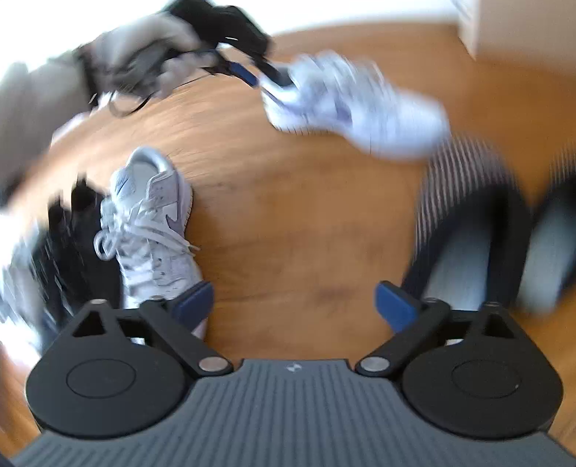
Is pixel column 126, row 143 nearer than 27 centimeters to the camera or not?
nope
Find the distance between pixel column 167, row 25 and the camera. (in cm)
about 19.3 centimeters
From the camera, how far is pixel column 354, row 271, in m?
about 0.239 meters
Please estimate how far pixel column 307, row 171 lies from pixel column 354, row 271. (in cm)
about 13.2 centimeters
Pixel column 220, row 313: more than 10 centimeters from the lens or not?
yep
